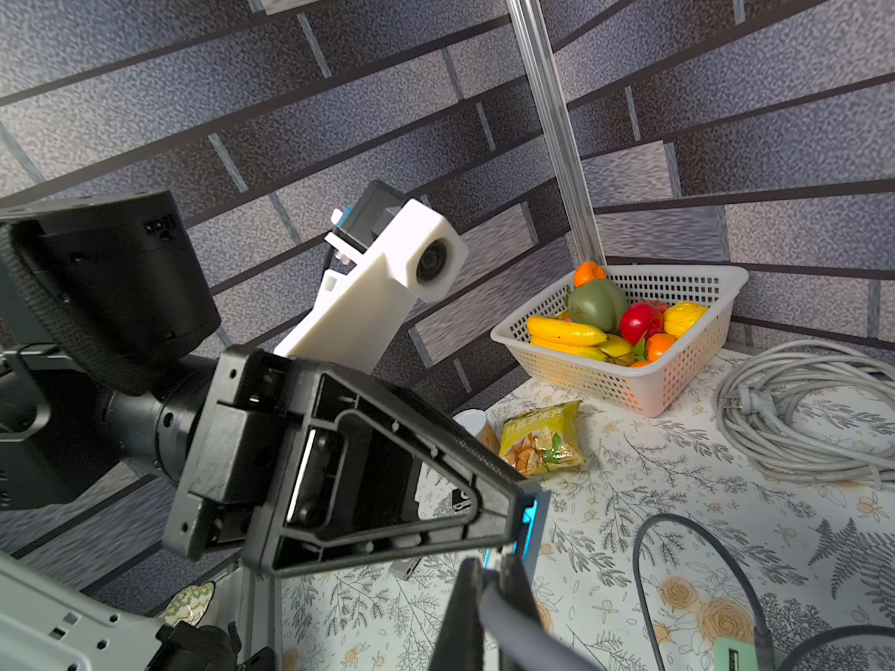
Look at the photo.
Are the gripper fingertips closer than 150 mm to the green charger?
1) Yes 2) No
2

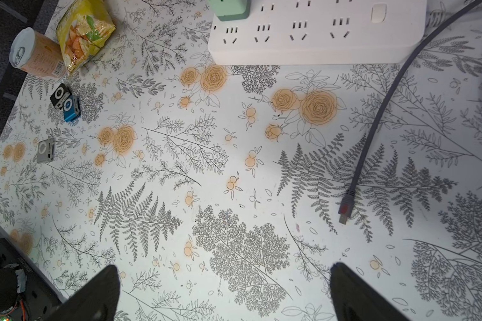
Are the gripper fingertips closer than 100 mm to the white power strip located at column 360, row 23?
1) Yes 2) No
2

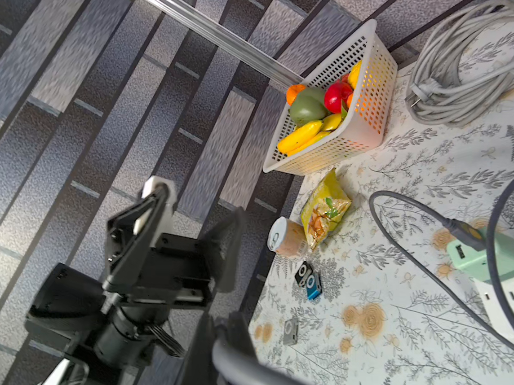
Are the gripper fingertips closer than 200 mm to the green adapter?
1) No 2) Yes
1

